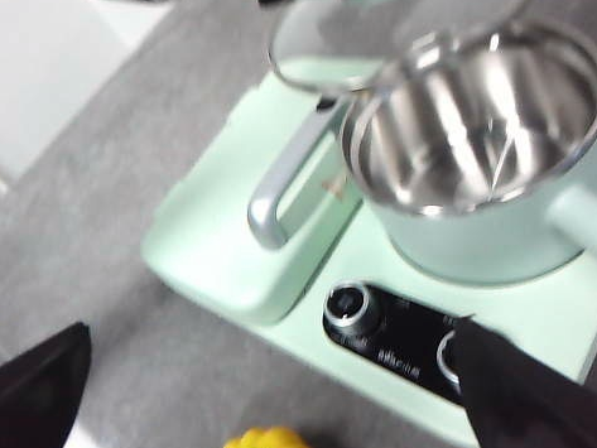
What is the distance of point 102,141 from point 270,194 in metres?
0.503

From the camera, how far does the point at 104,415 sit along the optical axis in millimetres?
522

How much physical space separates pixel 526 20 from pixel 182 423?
396 millimetres

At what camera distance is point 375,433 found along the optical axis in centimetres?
40.4

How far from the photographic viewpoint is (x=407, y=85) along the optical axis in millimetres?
389

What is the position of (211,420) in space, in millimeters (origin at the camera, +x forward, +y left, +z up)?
(469, 71, -160)

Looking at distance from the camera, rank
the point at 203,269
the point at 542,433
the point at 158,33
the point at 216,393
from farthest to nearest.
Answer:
the point at 158,33
the point at 216,393
the point at 203,269
the point at 542,433

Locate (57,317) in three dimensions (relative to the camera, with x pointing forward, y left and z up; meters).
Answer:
(0.632, 0.270, -0.105)

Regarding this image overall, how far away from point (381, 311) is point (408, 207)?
90 mm

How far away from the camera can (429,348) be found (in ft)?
1.178

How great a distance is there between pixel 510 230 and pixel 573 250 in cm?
5.4

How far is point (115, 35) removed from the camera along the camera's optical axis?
5.198 feet

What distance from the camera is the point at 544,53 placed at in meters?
0.347

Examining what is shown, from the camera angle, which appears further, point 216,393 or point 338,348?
point 216,393

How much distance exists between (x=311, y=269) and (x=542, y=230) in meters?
0.166

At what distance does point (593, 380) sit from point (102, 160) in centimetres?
65.0

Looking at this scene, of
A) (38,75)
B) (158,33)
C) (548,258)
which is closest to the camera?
(548,258)

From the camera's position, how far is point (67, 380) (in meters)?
0.109

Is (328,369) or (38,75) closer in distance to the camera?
(328,369)

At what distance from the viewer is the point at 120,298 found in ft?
1.980

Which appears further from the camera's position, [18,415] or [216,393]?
[216,393]

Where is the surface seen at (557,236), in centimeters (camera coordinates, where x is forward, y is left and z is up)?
(32.7, -14.4, -0.7)

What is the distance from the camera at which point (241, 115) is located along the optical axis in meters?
0.547
